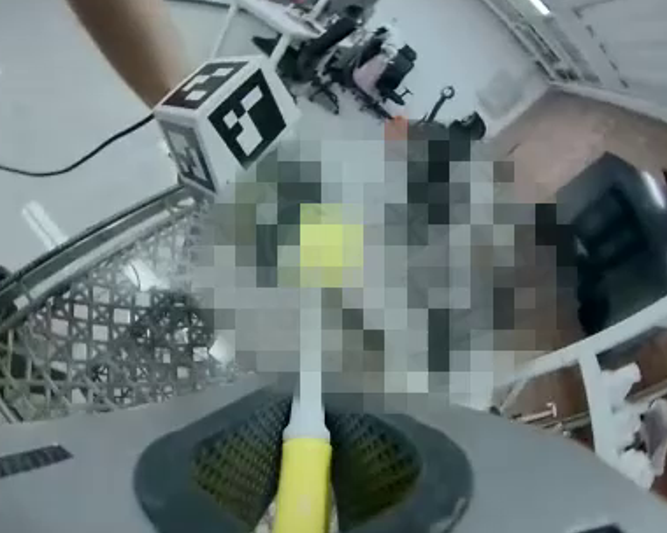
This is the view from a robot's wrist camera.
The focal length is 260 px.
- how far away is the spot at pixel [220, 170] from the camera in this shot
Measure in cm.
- Close to 15.1 centimetres.
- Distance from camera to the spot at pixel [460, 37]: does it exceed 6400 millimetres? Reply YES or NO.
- NO
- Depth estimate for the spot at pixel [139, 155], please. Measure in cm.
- About 125.5 centimetres.
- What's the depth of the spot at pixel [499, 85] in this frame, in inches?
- Close to 129.1 inches.
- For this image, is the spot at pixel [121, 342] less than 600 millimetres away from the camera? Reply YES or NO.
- YES
